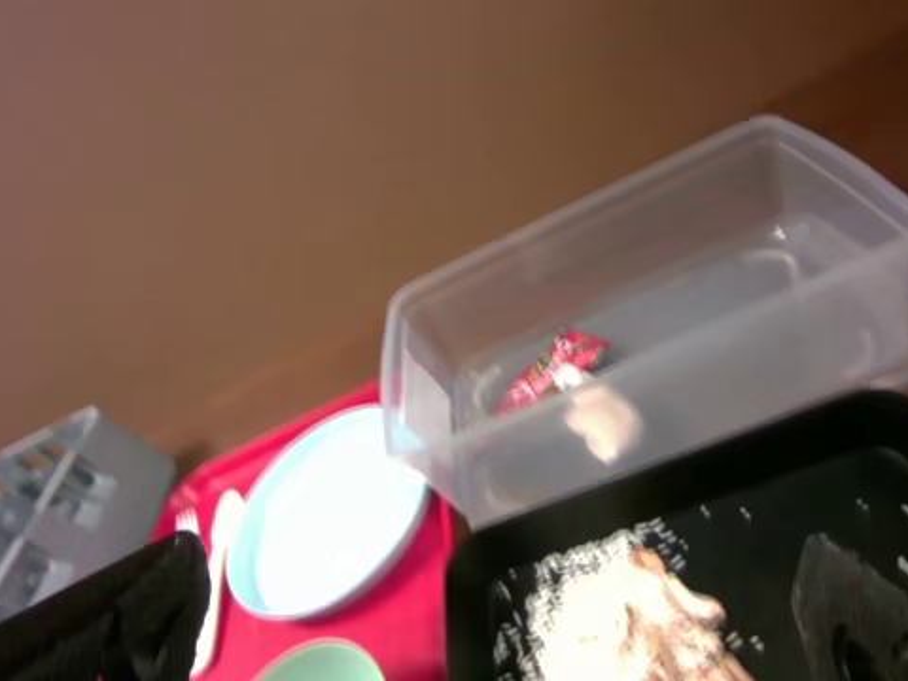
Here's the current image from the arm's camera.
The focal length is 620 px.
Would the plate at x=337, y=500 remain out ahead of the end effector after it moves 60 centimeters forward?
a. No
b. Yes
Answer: a. No
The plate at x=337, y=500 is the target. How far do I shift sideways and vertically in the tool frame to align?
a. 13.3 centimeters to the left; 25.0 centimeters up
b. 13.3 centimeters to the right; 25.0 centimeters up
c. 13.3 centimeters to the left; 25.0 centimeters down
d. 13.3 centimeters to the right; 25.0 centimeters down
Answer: c. 13.3 centimeters to the left; 25.0 centimeters down
